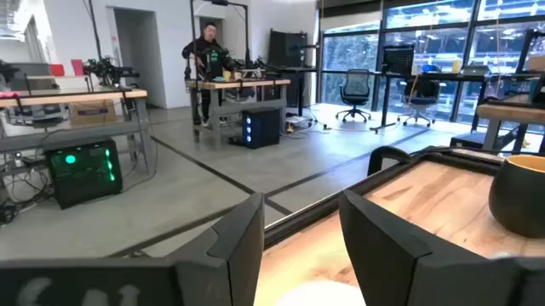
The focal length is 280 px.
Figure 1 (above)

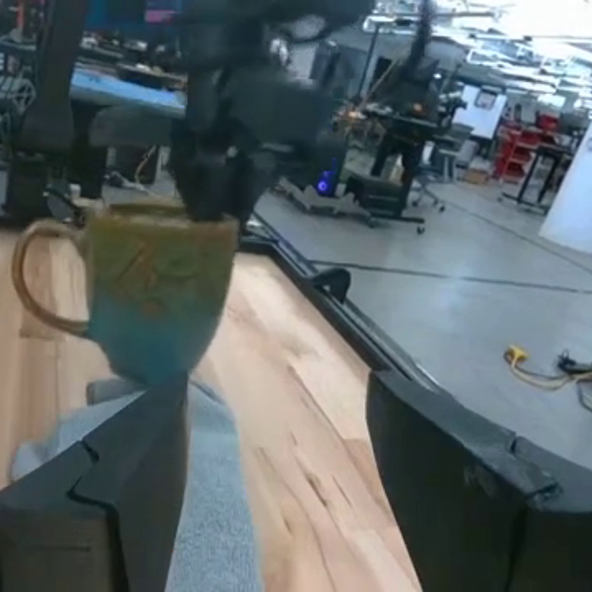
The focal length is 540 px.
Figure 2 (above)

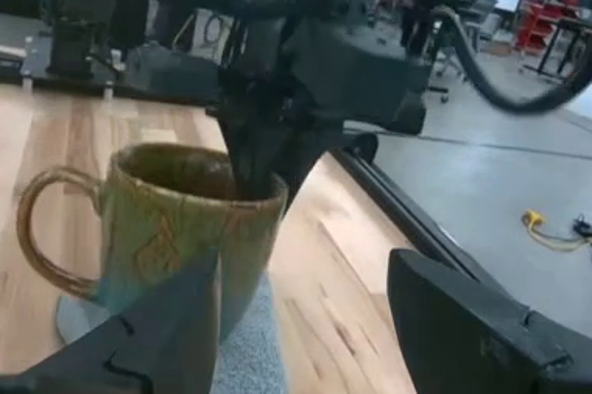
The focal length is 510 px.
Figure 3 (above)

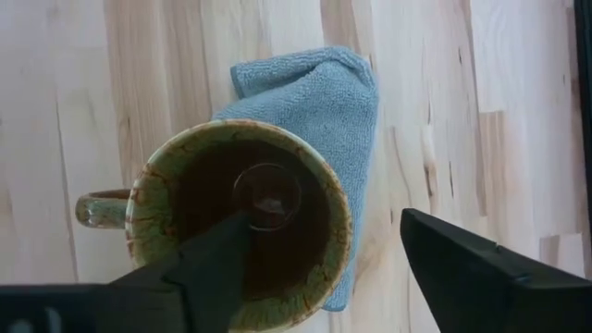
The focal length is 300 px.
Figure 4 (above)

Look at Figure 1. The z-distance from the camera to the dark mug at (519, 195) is 39 cm.
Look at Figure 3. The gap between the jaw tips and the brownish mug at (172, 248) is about 15 cm.
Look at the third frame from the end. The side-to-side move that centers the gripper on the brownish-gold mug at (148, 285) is 6 cm to the left.
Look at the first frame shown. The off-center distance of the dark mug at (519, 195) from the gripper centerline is 34 cm to the right.
